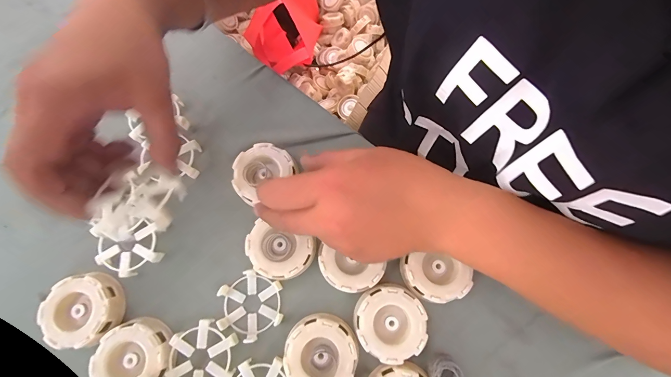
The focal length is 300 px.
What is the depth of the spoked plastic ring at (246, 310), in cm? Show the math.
Opposite edges: (249, 269), (249, 343)
Physical size ≈ 6.7 cm
Size in the image = 343 - 269 = 74 px
Distance = focal length × physical size / size in the image = 300 × 6.7 / 74 = 27.2 cm
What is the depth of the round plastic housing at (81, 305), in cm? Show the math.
Opposite edges: (37, 311), (125, 310)
Physical size ≈ 7.7 cm
Size in the image = √((125 - 37)² + (311 - 310)²) = 88 px
Distance = focal length × physical size / size in the image = 300 × 7.7 / 88 = 26.2 cm
